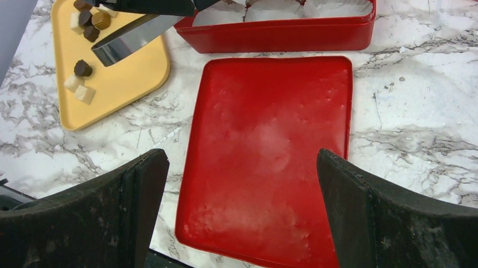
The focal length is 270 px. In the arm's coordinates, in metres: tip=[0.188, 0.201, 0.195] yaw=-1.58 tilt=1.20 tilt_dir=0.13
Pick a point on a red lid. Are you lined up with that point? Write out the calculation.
Red lid: at (272, 111)
Spot straight below the gripper: (297, 182)
Gap right in the image ≈ -0.026 m
Gap up in the image ≈ 0.089 m
Image right, in the arm's axes = (cos(yaw), sin(yaw)) = (cos(-1.58), sin(-1.58)) = (-0.009, -1.000)
Image up, in the arm's axes = (-sin(yaw), cos(yaw)) = (1.000, -0.009)
Move = gap right × image right + gap up × image up = -0.026 × (-0.009, -1.000) + 0.089 × (1.000, -0.009) = (0.089, 0.025) m
Goal = tip + move = (0.188, 0.201) + (0.089, 0.025) = (0.277, 0.226) m
Length of the move = √(0.089² + 0.025²) = 0.092 m
Lined up (within 0.02 m)? 0.092 ≥ 0.02, so no
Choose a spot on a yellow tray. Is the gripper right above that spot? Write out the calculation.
Yellow tray: at (124, 81)
Spot straight below the gripper: (297, 182)
Gap right in the image ≈ -0.274 m
Gap up in the image ≈ 0.169 m
Image right, in the arm's axes = (cos(yaw), sin(yaw)) = (cos(-1.58), sin(-1.58)) = (-0.009, -1.000)
Image up, in the arm's axes = (-sin(yaw), cos(yaw)) = (1.000, -0.009)
Move = gap right × image right + gap up × image up = -0.274 × (-0.009, -1.000) + 0.169 × (1.000, -0.009) = (0.171, 0.272) m
Goal = tip + move = (0.188, 0.201) + (0.171, 0.272) = (0.359, 0.473) m
Length of the move = √(0.171² + 0.272²) = 0.321 m
Lined up (within 0.02 m)? 0.321 ≥ 0.02, so no
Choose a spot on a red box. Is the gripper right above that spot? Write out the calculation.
Red box: at (330, 34)
Spot straight below the gripper: (297, 182)
Gap right in the image ≈ 0.055 m
Gap up in the image ≈ 0.159 m
Image right, in the arm's axes = (cos(yaw), sin(yaw)) = (cos(-1.58), sin(-1.58)) = (-0.009, -1.000)
Image up, in the arm's axes = (-sin(yaw), cos(yaw)) = (1.000, -0.009)
Move = gap right × image right + gap up × image up = 0.055 × (-0.009, -1.000) + 0.159 × (1.000, -0.009) = (0.159, -0.056) m
Goal = tip + move = (0.188, 0.201) + (0.159, -0.056) = (0.347, 0.145) m
Length of the move = √(0.159² + (-0.056)²) = 0.169 m
Lined up (within 0.02 m)? 0.169 ≥ 0.02, so no
